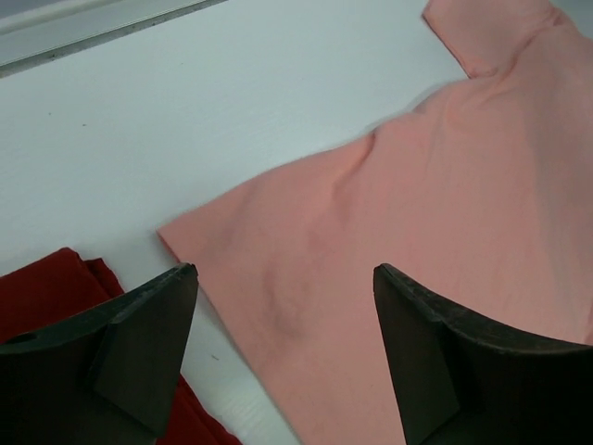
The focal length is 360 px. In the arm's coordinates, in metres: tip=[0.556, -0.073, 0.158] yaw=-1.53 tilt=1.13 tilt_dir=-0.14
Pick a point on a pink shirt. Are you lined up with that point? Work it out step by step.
Pink shirt: at (466, 192)
Where the gripper would land if lowered straight down: (226, 283)
Offset right in the picture ≈ 0.249 m
Offset up in the picture ≈ 0.099 m
Picture right, in the arm's axes = (cos(yaw), sin(yaw)) = (cos(-1.53), sin(-1.53)) = (0.041, -0.999)
Picture up, in the arm's axes = (-sin(yaw), cos(yaw)) = (0.999, 0.041)
Move = offset right × picture right + offset up × picture up = 0.249 × (0.041, -0.999) + 0.099 × (0.999, 0.041) = (0.109, -0.245) m
New position = tip + move = (0.556, -0.073) + (0.109, -0.245) = (0.665, -0.318) m
Length of the move = √(0.109² + (-0.245)²) = 0.268 m
Lined up (within 0.02 m)? 0.268 ≥ 0.02, so no
